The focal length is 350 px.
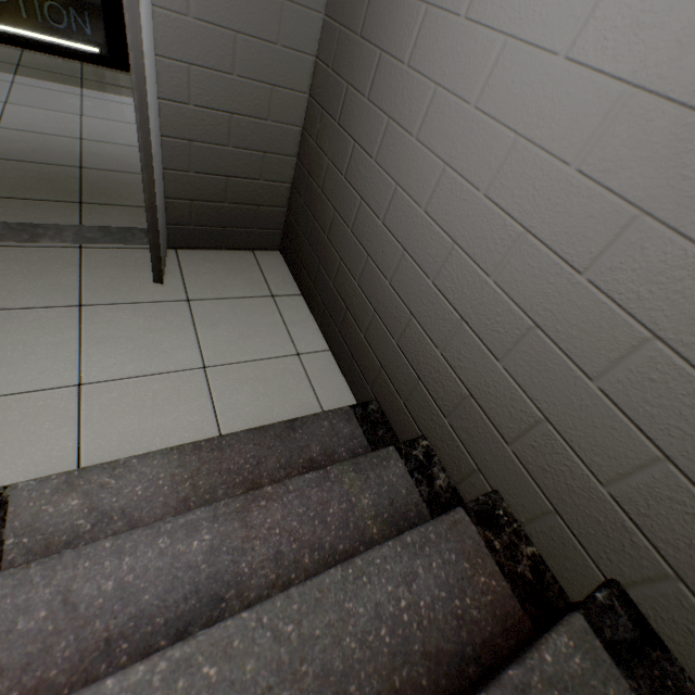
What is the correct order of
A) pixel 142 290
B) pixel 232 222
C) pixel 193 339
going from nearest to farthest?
pixel 193 339
pixel 142 290
pixel 232 222

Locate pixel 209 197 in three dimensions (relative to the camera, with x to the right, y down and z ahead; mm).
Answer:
(-839, -911, 2105)

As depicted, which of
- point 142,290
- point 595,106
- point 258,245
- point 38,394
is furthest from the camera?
point 258,245

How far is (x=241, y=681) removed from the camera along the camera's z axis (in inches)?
26.3

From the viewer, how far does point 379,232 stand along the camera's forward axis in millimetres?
1515

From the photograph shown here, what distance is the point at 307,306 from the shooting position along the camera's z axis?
228 centimetres

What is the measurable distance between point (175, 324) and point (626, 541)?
1.98 metres

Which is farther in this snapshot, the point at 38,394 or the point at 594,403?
the point at 38,394

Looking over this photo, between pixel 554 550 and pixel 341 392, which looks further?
pixel 341 392

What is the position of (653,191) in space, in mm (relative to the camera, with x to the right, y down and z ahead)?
(622, -317, 707)

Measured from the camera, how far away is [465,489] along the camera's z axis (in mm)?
1257

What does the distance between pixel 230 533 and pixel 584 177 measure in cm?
129

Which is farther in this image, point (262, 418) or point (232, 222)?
point (232, 222)

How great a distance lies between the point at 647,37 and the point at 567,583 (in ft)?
4.26

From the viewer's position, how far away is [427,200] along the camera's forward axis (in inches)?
49.1

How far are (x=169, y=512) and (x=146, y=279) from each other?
1.41 metres

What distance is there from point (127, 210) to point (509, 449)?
271 centimetres

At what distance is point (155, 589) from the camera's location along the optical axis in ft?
2.80

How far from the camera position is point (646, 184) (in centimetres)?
71

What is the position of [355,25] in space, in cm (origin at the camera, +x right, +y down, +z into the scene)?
(3, -138, 148)

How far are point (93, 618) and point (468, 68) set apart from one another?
174 cm

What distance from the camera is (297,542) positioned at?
1015 millimetres

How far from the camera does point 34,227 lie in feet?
6.60
